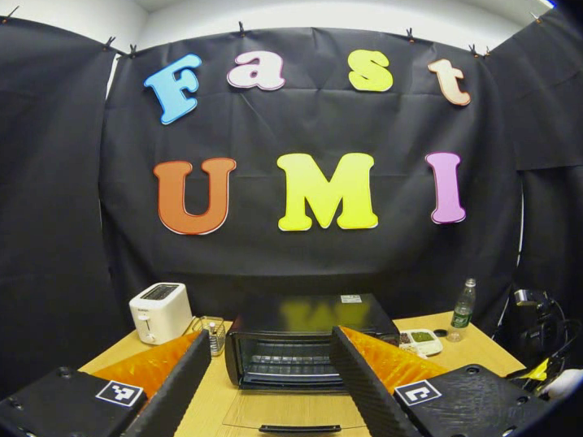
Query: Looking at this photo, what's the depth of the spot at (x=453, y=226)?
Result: 0.787 metres
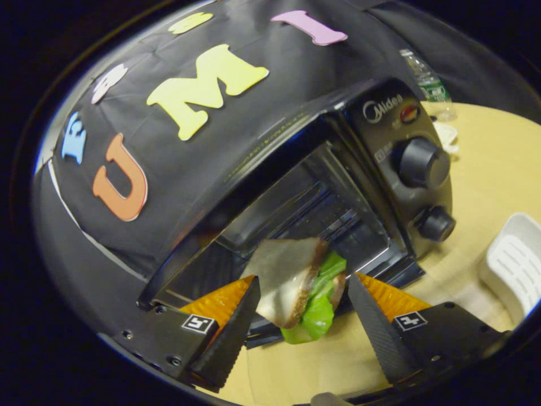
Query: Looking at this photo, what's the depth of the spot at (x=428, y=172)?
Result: 0.065 metres
